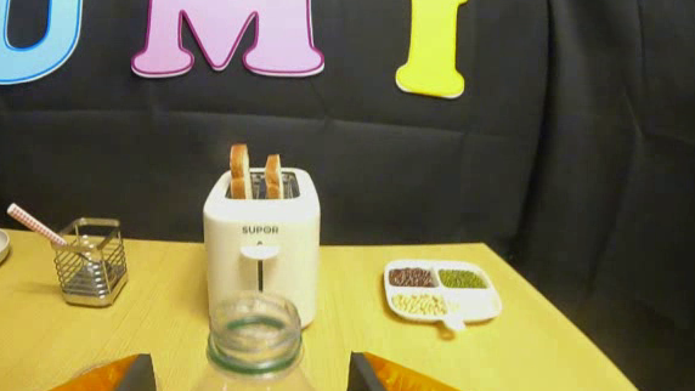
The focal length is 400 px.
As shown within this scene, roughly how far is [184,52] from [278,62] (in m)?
0.167

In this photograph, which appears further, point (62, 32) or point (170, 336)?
point (62, 32)

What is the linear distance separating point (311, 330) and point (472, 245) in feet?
1.323

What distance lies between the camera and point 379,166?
74.6 cm

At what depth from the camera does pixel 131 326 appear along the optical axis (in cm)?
37.3

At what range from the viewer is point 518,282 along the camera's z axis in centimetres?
56.5

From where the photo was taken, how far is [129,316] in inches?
15.39

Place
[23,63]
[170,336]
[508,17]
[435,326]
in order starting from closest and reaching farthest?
1. [170,336]
2. [435,326]
3. [23,63]
4. [508,17]

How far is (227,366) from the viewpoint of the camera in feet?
0.400

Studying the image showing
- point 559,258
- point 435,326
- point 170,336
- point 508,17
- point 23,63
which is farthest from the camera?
point 559,258

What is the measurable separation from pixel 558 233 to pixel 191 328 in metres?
0.822

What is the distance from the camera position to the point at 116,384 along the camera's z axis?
0.328ft

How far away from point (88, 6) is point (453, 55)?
0.709m

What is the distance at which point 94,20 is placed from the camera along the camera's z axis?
547mm

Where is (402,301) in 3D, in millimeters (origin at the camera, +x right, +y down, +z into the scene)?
(72, 148, 474)

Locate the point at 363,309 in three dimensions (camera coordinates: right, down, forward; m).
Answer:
(0.025, 0.159, 0.476)

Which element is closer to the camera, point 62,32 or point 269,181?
point 269,181

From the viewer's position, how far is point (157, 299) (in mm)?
442

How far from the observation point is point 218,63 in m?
0.623

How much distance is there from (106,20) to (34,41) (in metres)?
0.158

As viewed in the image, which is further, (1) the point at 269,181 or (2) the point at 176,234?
(2) the point at 176,234

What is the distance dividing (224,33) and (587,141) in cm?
79.8

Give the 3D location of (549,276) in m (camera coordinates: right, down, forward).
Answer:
(0.508, 0.217, 0.873)
